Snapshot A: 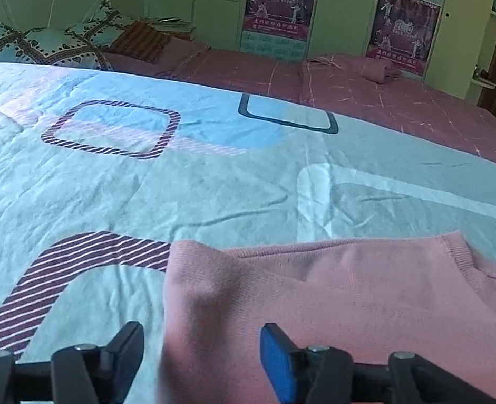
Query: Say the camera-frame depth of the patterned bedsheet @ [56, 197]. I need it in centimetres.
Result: 23.6
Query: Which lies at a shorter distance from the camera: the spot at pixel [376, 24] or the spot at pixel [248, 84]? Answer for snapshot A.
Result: spot at pixel [248, 84]
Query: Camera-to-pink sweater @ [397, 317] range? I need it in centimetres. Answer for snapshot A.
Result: 20.0
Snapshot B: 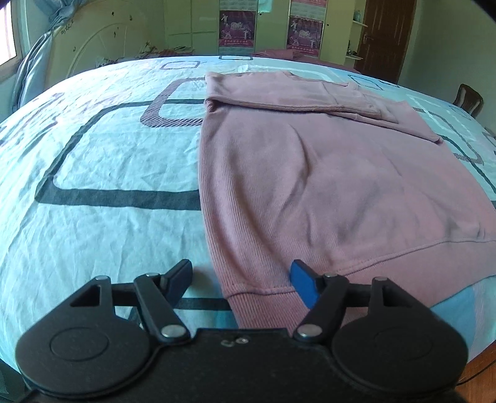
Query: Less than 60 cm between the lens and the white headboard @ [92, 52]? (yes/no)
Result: no
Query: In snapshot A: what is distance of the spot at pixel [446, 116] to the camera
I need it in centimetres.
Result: 138.6
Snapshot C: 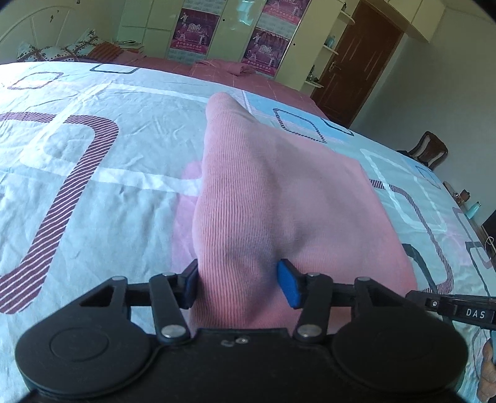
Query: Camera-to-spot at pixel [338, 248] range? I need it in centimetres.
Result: 19.0
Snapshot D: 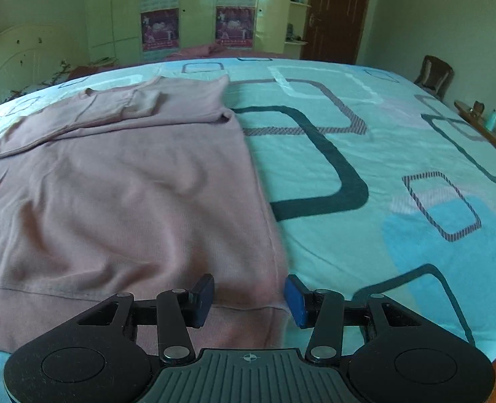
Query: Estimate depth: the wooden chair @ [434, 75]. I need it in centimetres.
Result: 167.3
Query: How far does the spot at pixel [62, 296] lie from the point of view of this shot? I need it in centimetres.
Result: 13.7
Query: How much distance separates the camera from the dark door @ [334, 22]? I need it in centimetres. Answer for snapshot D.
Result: 249.7
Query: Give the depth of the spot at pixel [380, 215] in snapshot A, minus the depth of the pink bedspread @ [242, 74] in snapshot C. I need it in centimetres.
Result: -126.5
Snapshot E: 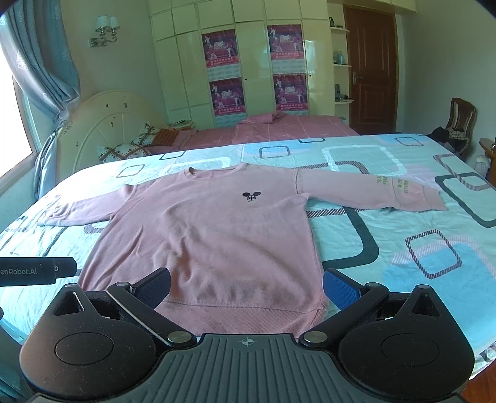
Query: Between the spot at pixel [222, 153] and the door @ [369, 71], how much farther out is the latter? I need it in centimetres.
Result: 167.2
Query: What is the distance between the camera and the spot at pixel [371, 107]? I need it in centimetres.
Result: 283.3
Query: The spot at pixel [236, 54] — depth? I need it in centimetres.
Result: 220.1
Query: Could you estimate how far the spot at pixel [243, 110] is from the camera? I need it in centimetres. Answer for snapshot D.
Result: 39.2
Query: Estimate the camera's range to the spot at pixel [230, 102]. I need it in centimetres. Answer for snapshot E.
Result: 255.2
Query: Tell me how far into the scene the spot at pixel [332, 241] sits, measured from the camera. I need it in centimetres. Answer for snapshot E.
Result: 41.4
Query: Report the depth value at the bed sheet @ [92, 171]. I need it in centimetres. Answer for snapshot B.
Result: 21.0
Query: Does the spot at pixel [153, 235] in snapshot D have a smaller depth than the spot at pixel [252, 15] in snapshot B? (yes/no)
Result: yes
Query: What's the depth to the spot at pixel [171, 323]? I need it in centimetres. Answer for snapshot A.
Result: 16.5
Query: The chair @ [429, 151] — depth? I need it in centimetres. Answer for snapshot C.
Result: 180.8
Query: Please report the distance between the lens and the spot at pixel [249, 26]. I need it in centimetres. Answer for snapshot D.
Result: 211.8
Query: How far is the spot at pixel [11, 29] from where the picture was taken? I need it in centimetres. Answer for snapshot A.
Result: 91.9
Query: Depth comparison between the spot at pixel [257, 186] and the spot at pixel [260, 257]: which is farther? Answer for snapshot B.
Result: spot at pixel [257, 186]
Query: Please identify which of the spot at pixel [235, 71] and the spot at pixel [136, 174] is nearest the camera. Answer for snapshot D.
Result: spot at pixel [136, 174]
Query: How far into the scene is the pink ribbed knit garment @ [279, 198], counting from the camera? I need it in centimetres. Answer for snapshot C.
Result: 18.1
